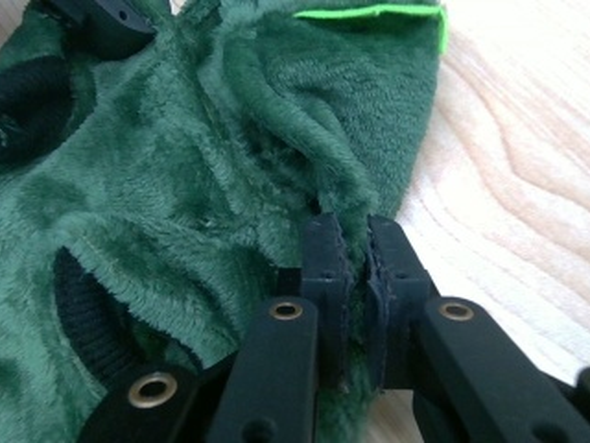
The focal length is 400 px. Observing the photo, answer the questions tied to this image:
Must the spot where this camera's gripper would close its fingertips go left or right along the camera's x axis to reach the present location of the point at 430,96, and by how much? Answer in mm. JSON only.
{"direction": "right", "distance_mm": 22}

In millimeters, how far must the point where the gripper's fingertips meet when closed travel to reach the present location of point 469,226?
37

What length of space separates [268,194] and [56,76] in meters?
0.071

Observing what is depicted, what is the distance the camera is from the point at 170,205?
0.095 metres

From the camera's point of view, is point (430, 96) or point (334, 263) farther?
point (430, 96)

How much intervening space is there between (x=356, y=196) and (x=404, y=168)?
1.8cm

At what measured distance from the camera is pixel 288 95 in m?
0.110

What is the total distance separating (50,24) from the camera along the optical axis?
0.117m

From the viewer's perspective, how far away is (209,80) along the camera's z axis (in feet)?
0.422

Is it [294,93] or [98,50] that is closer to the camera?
[294,93]

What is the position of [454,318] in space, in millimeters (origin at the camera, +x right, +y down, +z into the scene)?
(27, 16, 67)

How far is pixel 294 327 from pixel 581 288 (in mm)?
87

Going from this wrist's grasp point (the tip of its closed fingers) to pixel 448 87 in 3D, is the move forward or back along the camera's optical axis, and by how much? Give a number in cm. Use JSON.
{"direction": "forward", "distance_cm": 2.1}

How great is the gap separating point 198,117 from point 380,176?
0.170 feet

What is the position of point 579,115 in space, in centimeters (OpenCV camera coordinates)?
(9.0, -3.4, 12.1)

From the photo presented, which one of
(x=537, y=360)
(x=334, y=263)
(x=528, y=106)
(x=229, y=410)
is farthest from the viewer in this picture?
(x=528, y=106)

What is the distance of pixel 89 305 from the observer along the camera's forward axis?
0.086 metres

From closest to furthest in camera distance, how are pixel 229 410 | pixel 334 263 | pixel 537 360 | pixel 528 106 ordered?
pixel 229 410, pixel 334 263, pixel 537 360, pixel 528 106

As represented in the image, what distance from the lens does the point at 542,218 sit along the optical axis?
0.112 meters

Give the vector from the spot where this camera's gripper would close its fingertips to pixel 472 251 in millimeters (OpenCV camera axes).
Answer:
(37, 2, 1)

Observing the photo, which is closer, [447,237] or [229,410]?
[229,410]

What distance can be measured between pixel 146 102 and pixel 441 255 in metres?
0.097

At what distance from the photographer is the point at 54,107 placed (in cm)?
12.1

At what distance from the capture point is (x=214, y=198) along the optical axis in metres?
0.098

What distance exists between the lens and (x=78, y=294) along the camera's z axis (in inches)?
3.38

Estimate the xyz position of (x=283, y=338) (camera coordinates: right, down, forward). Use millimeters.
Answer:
(-2, 18, 63)

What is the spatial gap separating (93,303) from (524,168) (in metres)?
0.122
